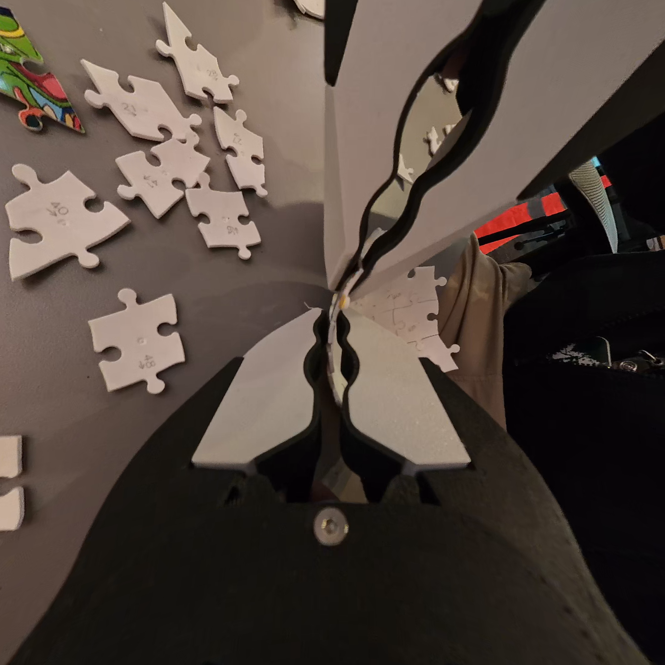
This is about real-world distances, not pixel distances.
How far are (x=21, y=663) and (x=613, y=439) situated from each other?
298 millimetres

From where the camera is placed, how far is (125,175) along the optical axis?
111 millimetres

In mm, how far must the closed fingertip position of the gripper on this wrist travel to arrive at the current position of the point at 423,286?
74

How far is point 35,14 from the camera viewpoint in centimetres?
10.4

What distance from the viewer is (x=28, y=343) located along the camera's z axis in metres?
0.090

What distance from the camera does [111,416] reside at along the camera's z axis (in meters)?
0.099

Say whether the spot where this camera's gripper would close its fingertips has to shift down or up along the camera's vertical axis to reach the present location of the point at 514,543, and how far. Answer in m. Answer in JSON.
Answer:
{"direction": "down", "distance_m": 0.048}

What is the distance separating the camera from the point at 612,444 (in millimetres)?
202

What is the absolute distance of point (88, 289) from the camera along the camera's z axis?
0.330 feet

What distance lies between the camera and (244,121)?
0.492 ft

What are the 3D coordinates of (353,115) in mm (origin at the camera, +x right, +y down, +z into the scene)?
(5, -56, 72)

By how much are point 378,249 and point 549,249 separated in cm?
47.6

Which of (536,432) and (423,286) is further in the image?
(536,432)

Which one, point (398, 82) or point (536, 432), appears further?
point (536, 432)

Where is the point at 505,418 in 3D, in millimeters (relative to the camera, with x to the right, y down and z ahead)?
(164, 82, 265)

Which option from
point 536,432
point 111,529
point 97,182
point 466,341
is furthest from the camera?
point 466,341

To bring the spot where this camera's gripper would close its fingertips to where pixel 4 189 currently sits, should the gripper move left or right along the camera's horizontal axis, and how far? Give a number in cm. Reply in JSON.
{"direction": "left", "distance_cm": 10.8}

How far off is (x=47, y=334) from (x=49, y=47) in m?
0.109

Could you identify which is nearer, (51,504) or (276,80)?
(51,504)

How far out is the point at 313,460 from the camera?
2.97 inches

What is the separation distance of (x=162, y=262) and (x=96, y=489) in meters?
0.085

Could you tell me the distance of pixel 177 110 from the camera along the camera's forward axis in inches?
5.00

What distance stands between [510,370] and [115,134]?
332 millimetres

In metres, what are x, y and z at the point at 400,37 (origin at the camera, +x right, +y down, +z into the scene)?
(0.015, -0.065, 0.062)

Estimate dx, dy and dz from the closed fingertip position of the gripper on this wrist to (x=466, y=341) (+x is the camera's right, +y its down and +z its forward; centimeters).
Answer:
(14.7, 2.0, 16.5)

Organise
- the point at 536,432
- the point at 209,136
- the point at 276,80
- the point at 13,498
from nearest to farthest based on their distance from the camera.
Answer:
the point at 13,498 → the point at 209,136 → the point at 276,80 → the point at 536,432

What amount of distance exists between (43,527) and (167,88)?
178mm
